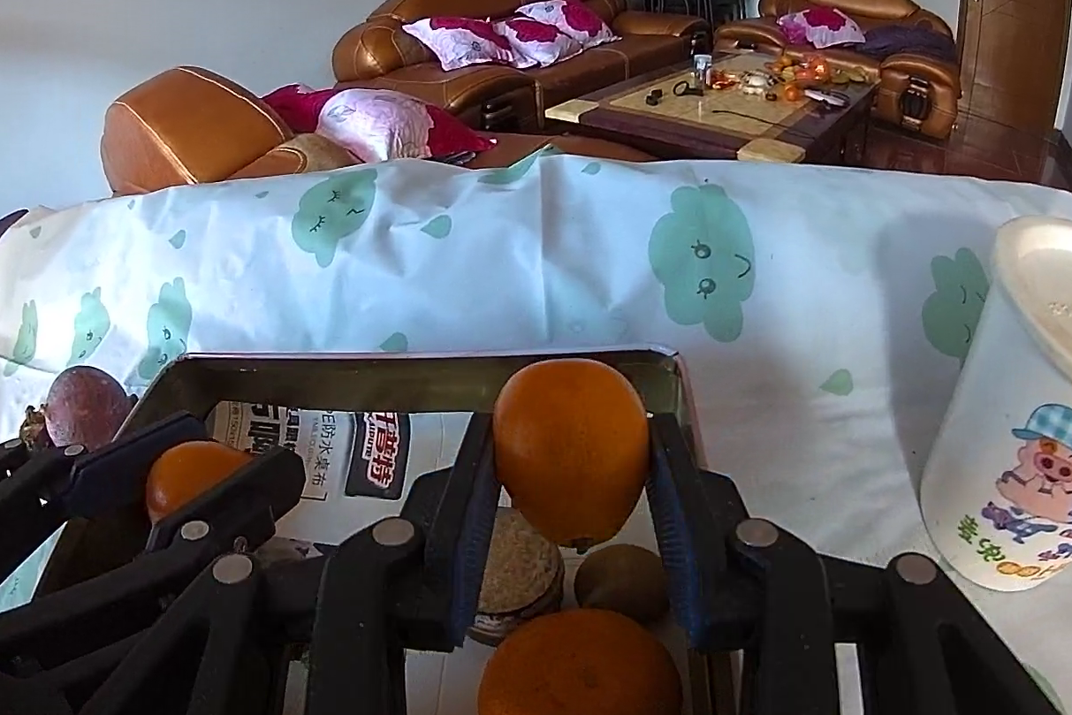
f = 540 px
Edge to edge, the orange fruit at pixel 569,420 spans 3.1 cm.
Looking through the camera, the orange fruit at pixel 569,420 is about 10.3 cm away.
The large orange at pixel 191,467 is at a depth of 11.9 cm.
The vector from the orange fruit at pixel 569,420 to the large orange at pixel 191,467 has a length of 11.0 cm.
